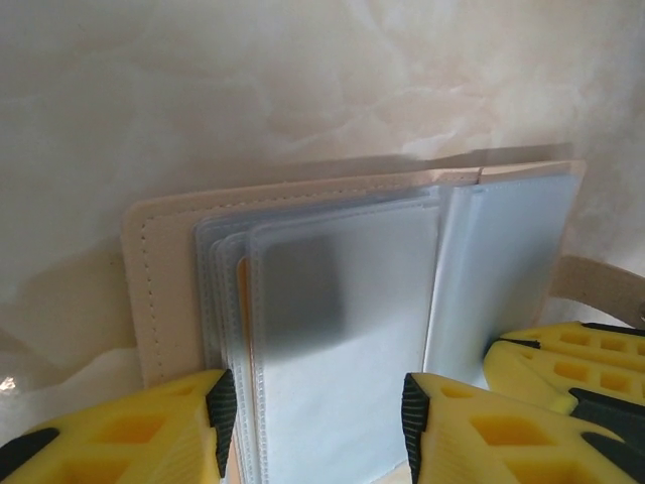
The camera is separated from the spot at [588, 131] by 6 inches.
Of the spot at [459, 154] and the credit cards near [243, 304], the lower depth value goes to the credit cards near [243, 304].
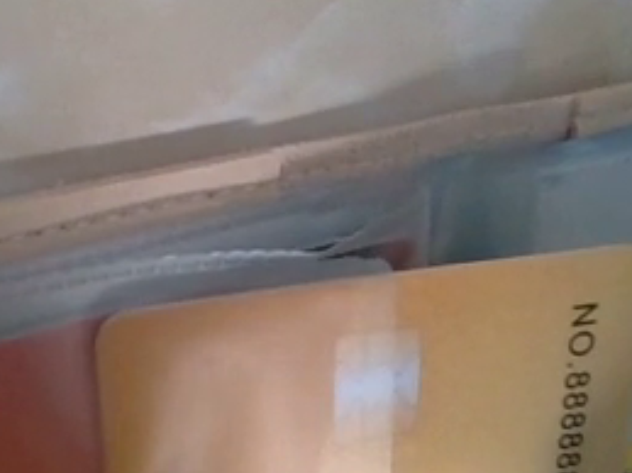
The camera is separated from the spot at [528, 208] by 5 inches.
Of the spot at [467, 125] and the reddish card near [8, 471], the lower depth value goes to the reddish card near [8, 471].
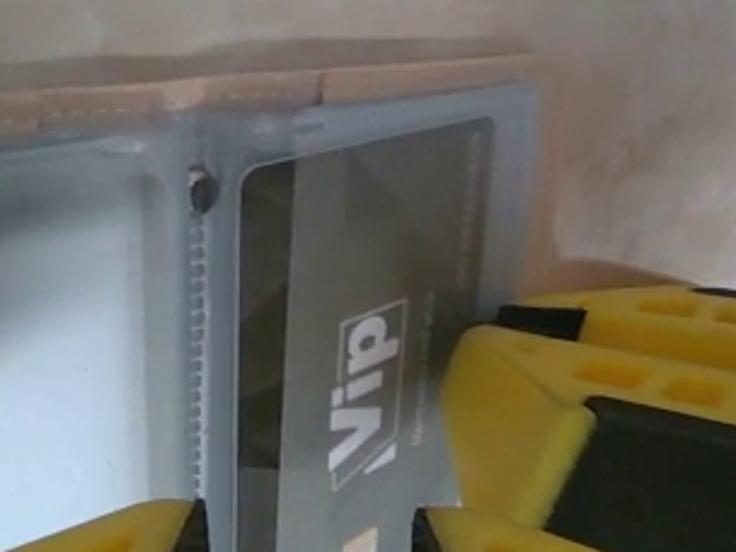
The camera is separated from the spot at [393, 165] by 6 inches.
Of the dark credit card near [357, 340] and the spot at [199, 32], the lower depth value goes to the spot at [199, 32].
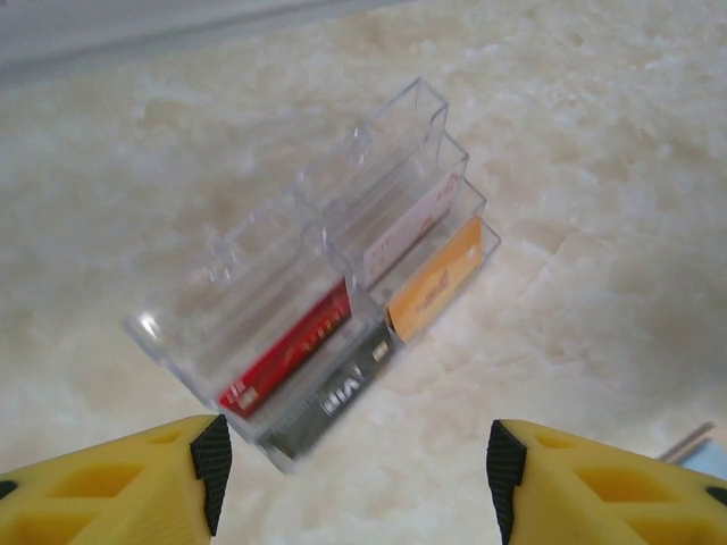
The camera is separated from the red card near [291, 352] by 9 inches.
Of the pale card near [403, 227] and the spot at [500, 98], the lower depth value goes to the pale card near [403, 227].
